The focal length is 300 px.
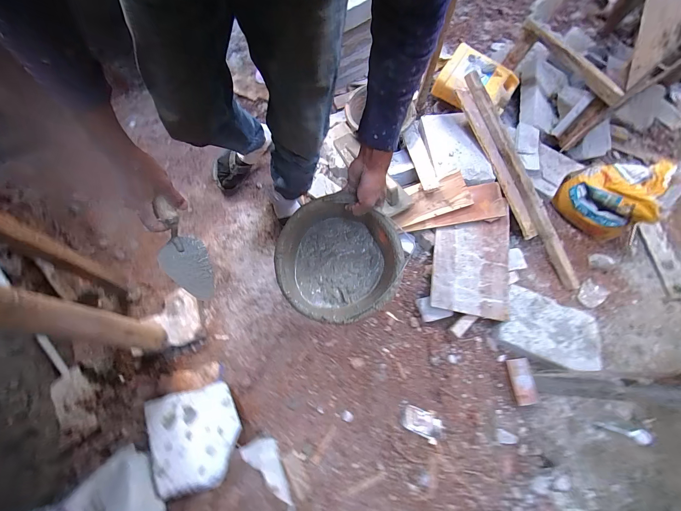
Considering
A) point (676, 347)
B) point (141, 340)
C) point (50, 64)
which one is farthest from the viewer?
point (676, 347)

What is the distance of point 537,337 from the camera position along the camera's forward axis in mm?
901

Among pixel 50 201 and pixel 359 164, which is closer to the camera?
pixel 359 164

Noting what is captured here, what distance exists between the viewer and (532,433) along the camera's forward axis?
864mm

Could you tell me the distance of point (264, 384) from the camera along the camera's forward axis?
895 millimetres

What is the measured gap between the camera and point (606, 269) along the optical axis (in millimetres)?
1078

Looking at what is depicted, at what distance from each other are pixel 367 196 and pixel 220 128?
14.58 inches

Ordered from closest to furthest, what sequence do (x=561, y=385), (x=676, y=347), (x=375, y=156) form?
(x=375, y=156), (x=561, y=385), (x=676, y=347)

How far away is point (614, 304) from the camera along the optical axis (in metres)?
1.010

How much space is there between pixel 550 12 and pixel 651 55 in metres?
0.334

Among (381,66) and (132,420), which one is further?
(132,420)

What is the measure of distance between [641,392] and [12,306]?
1206mm

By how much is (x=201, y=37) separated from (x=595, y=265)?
1336 mm

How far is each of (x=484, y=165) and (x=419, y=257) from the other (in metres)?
0.384

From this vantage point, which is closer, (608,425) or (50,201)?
(608,425)

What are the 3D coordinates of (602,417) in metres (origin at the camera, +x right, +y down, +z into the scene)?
(0.772, 0.476, 0.880)

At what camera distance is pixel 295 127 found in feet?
1.918

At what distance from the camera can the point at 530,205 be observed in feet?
3.362

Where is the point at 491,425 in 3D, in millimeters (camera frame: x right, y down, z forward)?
(440, 495, 870)

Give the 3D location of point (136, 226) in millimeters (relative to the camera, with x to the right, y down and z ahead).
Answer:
(-697, -100, 1020)

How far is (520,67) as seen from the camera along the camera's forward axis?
122.1 cm

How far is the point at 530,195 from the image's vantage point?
102.5cm

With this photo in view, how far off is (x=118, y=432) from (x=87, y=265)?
0.512 m
